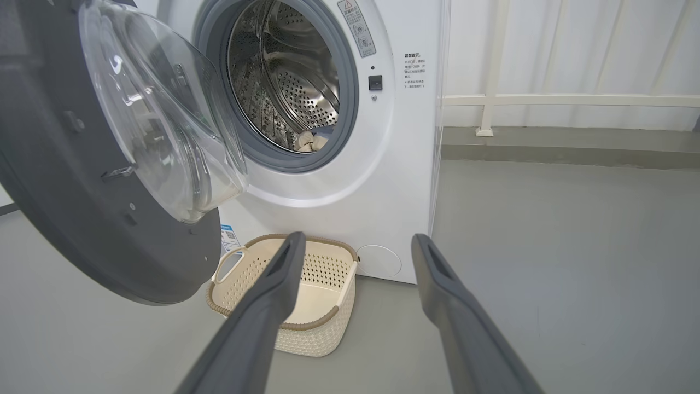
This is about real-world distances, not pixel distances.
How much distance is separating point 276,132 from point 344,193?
0.267 meters

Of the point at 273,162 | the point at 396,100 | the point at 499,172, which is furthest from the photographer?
the point at 499,172

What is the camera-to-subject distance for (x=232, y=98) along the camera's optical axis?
1.771ft

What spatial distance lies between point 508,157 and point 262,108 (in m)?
0.964

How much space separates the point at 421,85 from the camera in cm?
37.0

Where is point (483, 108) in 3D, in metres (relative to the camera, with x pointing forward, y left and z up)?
(1.022, -0.516, 0.336)

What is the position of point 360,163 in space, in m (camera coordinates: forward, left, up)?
(0.484, -0.020, 0.058)

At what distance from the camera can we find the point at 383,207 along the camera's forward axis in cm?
49.5

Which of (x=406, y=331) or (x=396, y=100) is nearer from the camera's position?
(x=396, y=100)

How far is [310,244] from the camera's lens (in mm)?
593

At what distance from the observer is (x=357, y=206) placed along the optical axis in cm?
51.4

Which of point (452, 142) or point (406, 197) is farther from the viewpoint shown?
point (452, 142)

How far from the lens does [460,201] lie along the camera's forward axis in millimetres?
864

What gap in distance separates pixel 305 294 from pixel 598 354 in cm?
55.6

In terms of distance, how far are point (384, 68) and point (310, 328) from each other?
401mm

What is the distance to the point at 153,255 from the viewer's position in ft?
0.784

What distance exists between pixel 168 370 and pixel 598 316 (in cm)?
82.7

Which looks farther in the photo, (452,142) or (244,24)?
(452,142)

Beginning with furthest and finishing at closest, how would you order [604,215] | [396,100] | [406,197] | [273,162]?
1. [604,215]
2. [273,162]
3. [406,197]
4. [396,100]

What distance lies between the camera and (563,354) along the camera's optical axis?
433mm

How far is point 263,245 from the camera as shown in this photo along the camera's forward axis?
2.025 ft

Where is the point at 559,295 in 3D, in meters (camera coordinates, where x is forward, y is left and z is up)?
(0.528, -0.427, -0.205)

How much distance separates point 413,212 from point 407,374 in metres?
0.274
